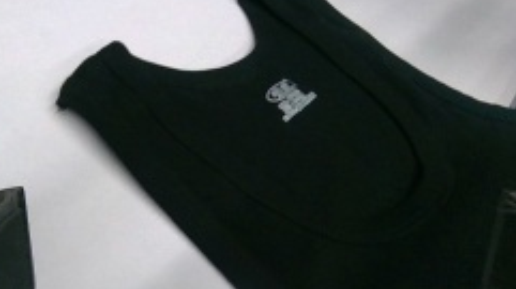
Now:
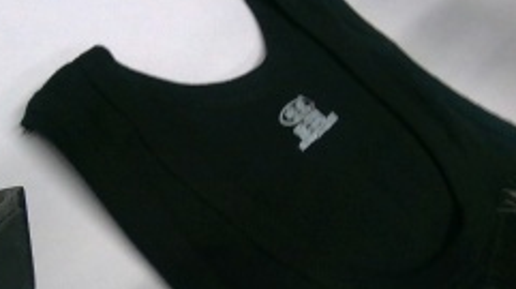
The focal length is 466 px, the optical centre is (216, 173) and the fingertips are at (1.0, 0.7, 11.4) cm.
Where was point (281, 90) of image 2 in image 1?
[268, 74]
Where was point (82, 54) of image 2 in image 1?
[103, 48]
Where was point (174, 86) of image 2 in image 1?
[178, 73]
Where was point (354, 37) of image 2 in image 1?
[332, 30]
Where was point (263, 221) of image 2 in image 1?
[252, 176]
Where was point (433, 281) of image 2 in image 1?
[394, 222]
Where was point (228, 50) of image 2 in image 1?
[223, 42]
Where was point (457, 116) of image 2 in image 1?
[421, 92]
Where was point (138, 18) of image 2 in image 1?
[148, 18]
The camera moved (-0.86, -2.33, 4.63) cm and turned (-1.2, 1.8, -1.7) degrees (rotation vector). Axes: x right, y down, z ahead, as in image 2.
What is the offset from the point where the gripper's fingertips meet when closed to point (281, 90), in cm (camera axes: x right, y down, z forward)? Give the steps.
Match in image 1: (268, 74)
Lens distortion: small
Without the rotation = (268, 74) rotated by (1.2, -1.8, 1.7) degrees = (256, 65)
Shift in x = 256 − 281 = -25 px
Pixels from centre = 256 − 216 = 40 px
Depth = (focal length × move right − pixels from centre × move ahead) ÷ shift = (466 × (-0.86) − 40 × 4.63) ÷ (-25) = (-400.76 − 185.2) ÷ (-25) = -585.96 ÷ (-25) = 23.4 cm
Right of the camera = (x − centre x) × depth ÷ focal length = (281 − 216) × 23.4 ÷ 466 = 3.3 cm
Down from the camera = (y − centre y) × depth ÷ focal length = (90 − 173) × 23.4 ÷ 466 = -4.2 cm
Offset = (right, down, depth) − fingertips = (3.3, -4.2, 23.4) − (1.0, 0.7, 11.4) = (2.3, -4.9, 12.0) cm
Between the fingers? no
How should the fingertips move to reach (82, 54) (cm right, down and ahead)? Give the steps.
Match in image 1: (103, 48)
Lens distortion: small
Without the rotation = (103, 48) rotated by (1.2, -1.8, 1.7) degrees = (91, 33)
Shift in y = 33 − 54 = -21 px
Pixels from centre = 33 − 173 = -140 px
Depth = (focal length × move down − pixels from centre × move ahead) ÷ shift = (466 × (-2.33) − (-140) × 4.63) ÷ (-21) = (-1085.78 − (-648.2)) ÷ (-21) = -437.58 ÷ (-21) = 20.8 cm
Right of the camera = (x − centre x) × depth ÷ focal length = (82 − 216) × 20.8 ÷ 466 = -6.0 cm
Down from the camera = (y − centre y) × depth ÷ focal length = (54 − 173) × 20.8 ÷ 466 = -5.3 cm
Offset = (right, down, depth) − fingertips = (-6.0, -5.3, 20.8) − (1.0, 0.7, 11.4) = (-7.0, -6.0, 9.4) cm
Between the fingers? no
